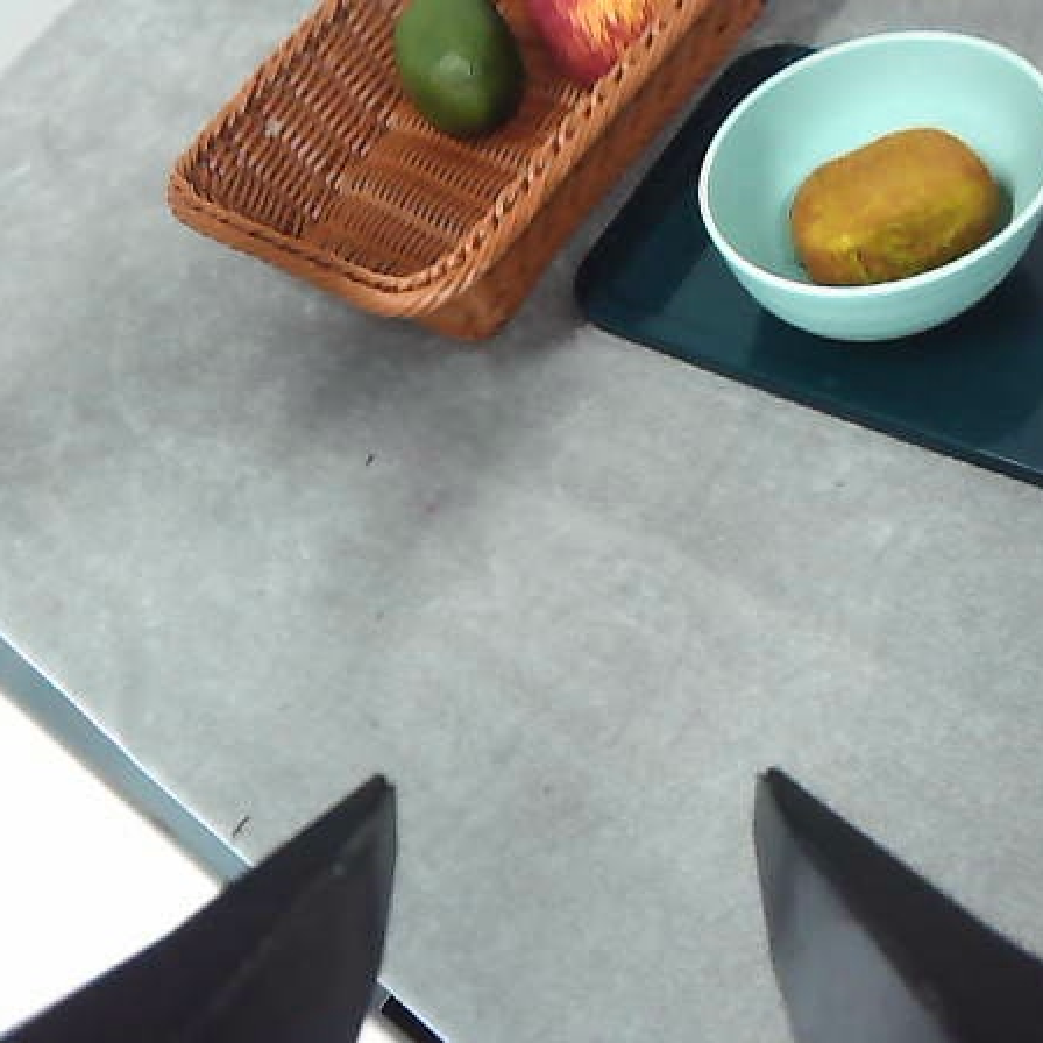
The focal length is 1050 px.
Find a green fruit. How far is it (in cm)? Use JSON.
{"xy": [462, 61], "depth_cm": 47.3}
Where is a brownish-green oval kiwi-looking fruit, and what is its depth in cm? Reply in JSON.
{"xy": [895, 208], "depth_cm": 36.1}
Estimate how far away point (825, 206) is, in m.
0.374
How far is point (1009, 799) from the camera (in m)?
0.306
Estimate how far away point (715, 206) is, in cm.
37.7
